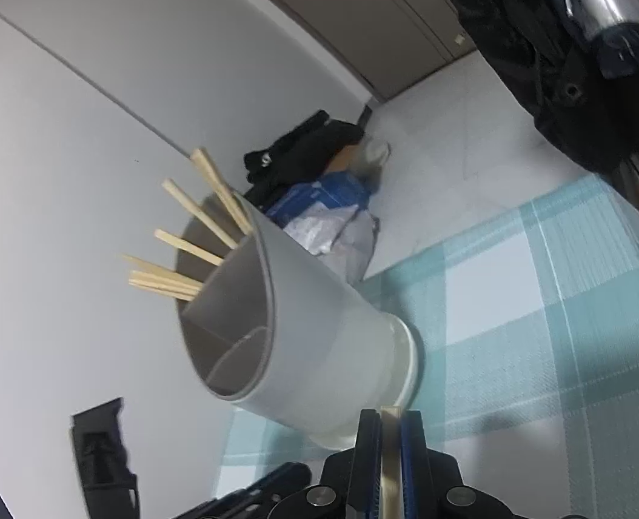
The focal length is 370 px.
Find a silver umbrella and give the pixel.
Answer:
(581, 2)

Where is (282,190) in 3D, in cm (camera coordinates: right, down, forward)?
(-14.1, -25.6, 136.2)

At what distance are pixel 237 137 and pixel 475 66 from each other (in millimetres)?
1319

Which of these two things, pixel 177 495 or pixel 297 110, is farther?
pixel 297 110

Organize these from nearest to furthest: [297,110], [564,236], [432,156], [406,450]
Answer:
[406,450] → [564,236] → [432,156] → [297,110]

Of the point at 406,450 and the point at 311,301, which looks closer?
the point at 406,450

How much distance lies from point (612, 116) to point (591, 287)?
0.855 ft

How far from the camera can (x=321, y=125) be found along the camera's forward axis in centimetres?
157.9

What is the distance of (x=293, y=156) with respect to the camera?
4.420ft

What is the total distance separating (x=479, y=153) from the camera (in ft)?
3.857

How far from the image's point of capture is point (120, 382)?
3.121 feet

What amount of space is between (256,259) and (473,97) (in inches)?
65.53

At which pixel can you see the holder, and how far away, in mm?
(315, 328), 205 mm

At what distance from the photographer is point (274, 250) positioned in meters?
0.208

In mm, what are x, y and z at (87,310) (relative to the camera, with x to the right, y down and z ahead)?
(-705, 115, 961)

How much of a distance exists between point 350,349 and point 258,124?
5.613 feet

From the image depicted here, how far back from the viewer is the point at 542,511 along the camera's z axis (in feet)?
0.400

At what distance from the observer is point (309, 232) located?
1361mm

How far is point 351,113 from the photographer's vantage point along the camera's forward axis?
2.360 meters
